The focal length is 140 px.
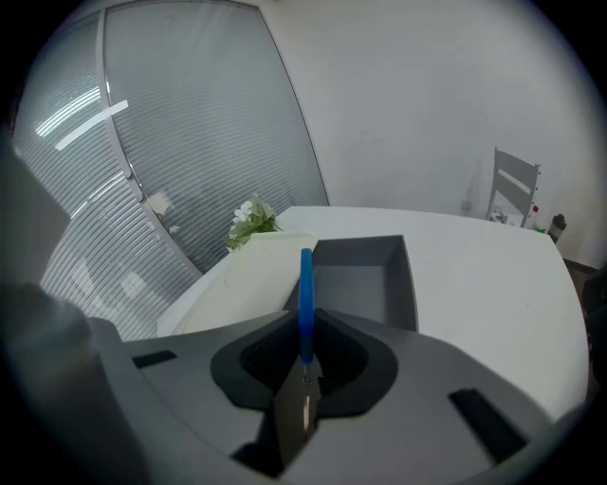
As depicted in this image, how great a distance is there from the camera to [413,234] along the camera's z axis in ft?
0.74

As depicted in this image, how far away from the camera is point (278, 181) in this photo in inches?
35.34

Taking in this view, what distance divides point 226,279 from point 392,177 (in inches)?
46.51

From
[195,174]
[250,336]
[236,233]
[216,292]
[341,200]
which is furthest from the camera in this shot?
[341,200]

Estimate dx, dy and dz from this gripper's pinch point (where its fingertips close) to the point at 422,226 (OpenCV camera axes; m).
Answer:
(0.233, -0.080, 0.123)

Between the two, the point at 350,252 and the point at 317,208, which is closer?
the point at 350,252

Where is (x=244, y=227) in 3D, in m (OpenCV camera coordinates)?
(-0.148, -0.032, 0.336)

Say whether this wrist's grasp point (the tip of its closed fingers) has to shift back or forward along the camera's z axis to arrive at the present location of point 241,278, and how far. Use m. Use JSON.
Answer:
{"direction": "forward", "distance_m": 0.078}

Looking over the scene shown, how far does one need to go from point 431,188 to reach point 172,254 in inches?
61.34

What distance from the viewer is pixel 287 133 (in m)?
0.87

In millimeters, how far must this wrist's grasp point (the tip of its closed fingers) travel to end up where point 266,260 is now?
104

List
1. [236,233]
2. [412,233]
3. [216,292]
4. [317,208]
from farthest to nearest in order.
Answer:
[317,208], [236,233], [412,233], [216,292]

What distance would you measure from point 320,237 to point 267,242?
130mm

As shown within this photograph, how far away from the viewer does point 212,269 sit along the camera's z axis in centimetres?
37.5

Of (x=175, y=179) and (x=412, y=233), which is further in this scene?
(x=175, y=179)

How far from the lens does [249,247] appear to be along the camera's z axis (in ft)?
0.78

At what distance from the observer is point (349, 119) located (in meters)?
0.85

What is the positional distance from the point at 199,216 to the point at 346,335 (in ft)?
2.42

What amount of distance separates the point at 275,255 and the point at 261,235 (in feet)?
0.22

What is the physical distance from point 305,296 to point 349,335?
1.58 inches

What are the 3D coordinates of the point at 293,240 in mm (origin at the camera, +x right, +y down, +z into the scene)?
(-16, -1, 212)

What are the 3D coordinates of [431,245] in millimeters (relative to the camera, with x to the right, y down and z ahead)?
(207, 8, 190)

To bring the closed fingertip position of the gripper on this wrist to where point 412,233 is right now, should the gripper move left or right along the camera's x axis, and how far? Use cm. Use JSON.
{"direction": "right", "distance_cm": 20.5}

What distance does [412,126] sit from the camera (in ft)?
2.11

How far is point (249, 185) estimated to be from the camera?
2.444 feet

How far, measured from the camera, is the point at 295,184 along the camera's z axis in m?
1.02

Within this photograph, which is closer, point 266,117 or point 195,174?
point 195,174
